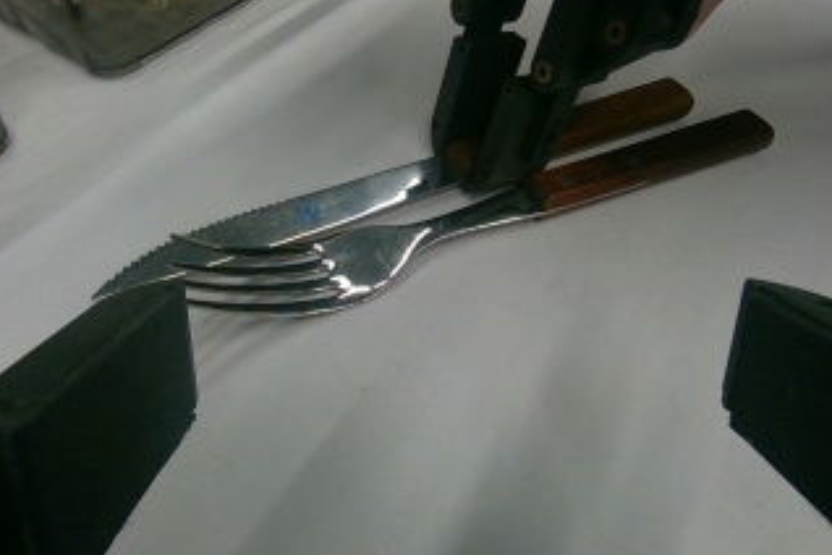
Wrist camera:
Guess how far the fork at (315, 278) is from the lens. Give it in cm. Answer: 16 centimetres
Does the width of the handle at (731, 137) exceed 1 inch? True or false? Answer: false
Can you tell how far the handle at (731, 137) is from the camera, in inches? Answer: 8 inches
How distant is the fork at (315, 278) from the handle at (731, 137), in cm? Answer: 15 centimetres
